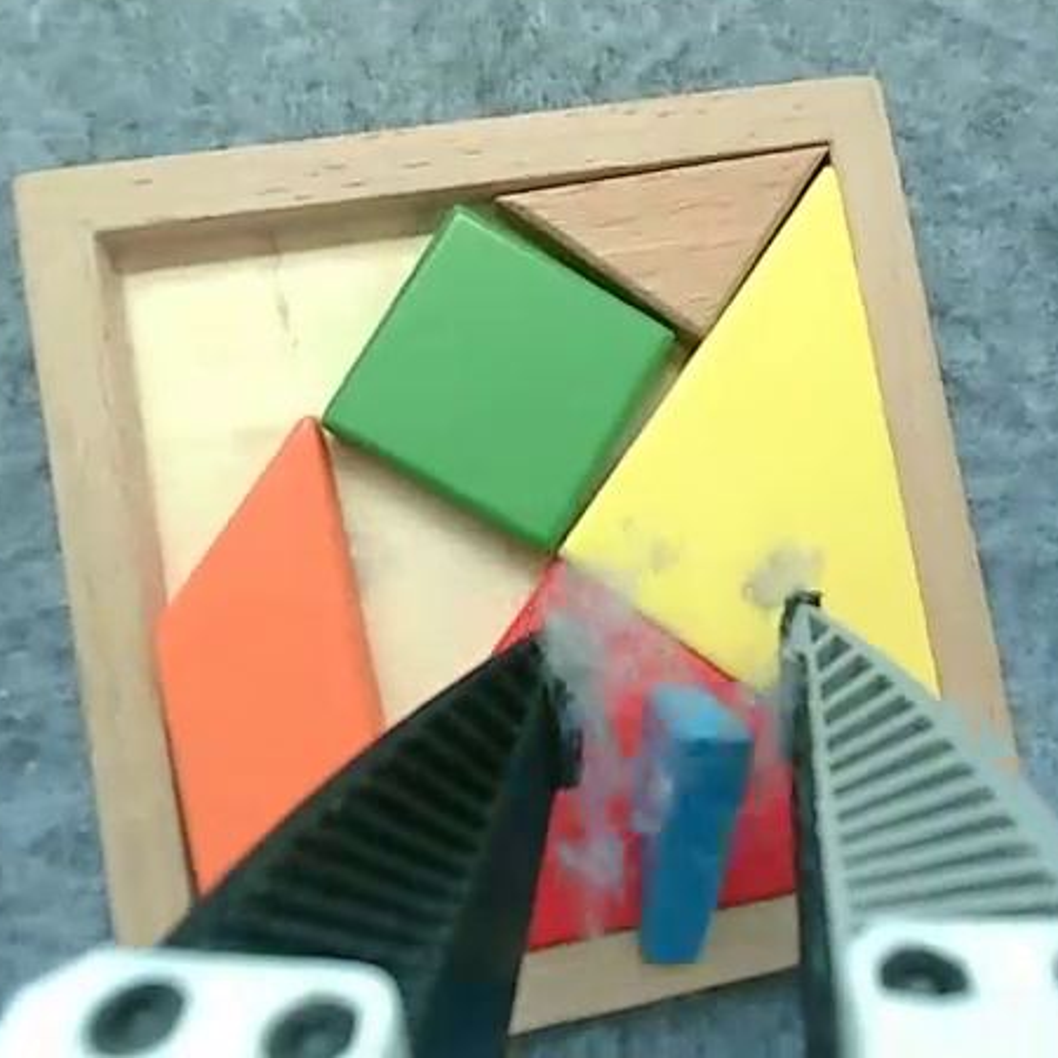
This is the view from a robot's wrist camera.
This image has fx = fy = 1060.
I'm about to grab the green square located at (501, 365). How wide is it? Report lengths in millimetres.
36 millimetres.
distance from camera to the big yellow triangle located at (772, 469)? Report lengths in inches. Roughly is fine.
6 inches.
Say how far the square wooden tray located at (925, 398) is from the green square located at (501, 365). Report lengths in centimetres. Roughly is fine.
6 centimetres.
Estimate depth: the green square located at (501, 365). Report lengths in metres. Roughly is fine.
0.14 metres.
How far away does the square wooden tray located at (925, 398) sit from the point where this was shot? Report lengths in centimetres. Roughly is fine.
15 centimetres.
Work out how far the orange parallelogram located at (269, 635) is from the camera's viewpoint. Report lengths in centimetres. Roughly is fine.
14 centimetres.
